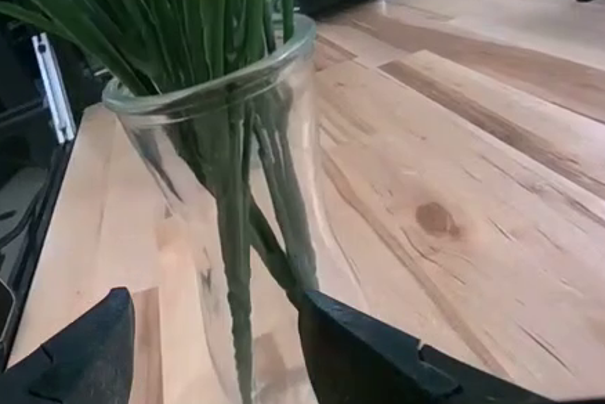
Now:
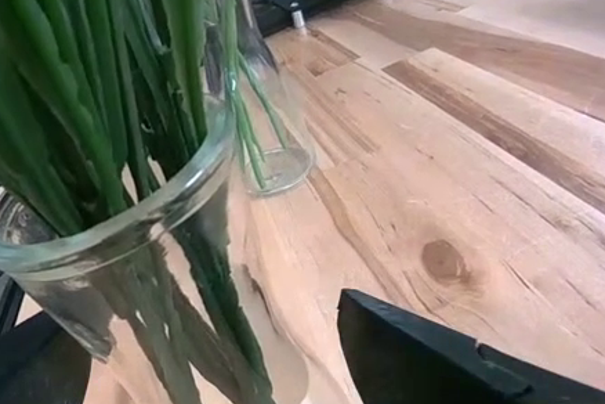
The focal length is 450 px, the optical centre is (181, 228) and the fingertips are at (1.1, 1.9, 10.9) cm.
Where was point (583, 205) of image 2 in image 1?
[553, 174]
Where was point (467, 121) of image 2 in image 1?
[455, 109]
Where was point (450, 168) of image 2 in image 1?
[441, 146]
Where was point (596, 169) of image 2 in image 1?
[565, 147]
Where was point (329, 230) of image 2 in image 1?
[334, 196]
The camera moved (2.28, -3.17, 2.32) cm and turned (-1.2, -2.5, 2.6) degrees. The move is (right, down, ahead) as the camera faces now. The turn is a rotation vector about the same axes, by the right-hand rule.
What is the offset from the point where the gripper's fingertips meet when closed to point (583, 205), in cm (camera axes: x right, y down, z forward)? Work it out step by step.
Match in image 1: (553, 174)
Lens distortion: small
Corrected for the turn = (553, 174) rotated by (1.2, 2.5, -2.6) degrees = (585, 144)
Disparity in y = 144 - 205 = -61 px
Pixels from centre = 144 - 228 = -84 px
Depth = (focal length * move down - pixels from centre * move ahead) / disparity = (450 * (-3.17) - (-84) * 2.32) / (-61) = (-1426.5 - (-194.88)) / (-61) = -1231.62 / (-61) = 20.2 cm
Right of the camera: about 18.3 cm
Down from the camera: about -1.1 cm
From the fingertips = (right, down, depth) - fingertips = (18.3, -1.1, 20.2) - (1.1, 1.9, 10.9) = (17.2, -3.0, 9.3) cm
Between the fingers? no
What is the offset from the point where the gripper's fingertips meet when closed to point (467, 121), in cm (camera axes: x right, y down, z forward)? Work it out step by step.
Match in image 1: (455, 109)
Lens distortion: small
Corrected for the turn = (455, 109) rotated by (1.2, 2.5, -2.6) degrees = (478, 82)
Disparity in y = 82 - 121 = -39 px
Pixels from centre = 82 - 228 = -146 px
Depth = (focal length * move down - pixels from centre * move ahead) / disparity = (450 * (-3.17) - (-146) * 2.32) / (-39) = (-1426.5 - (-338.72)) / (-39) = -1087.78 / (-39) = 27.9 cm
Right of the camera: about 18.0 cm
Down from the camera: about -6.7 cm
From the fingertips = (right, down, depth) - fingertips = (18.0, -6.7, 27.9) - (1.1, 1.9, 10.9) = (16.9, -8.6, 17.0) cm
Between the fingers? no
